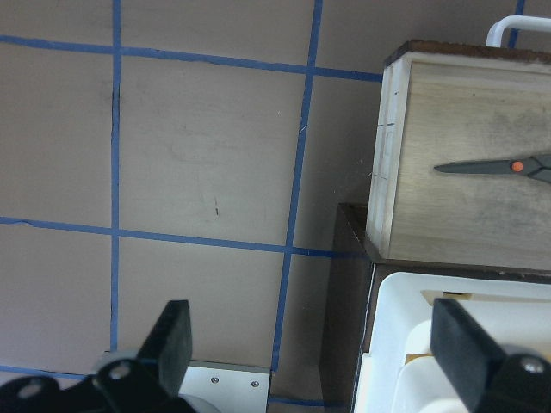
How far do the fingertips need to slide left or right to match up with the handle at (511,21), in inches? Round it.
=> 7 in to the right
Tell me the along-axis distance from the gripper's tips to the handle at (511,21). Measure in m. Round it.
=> 0.23 m
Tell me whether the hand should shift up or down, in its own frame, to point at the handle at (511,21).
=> up
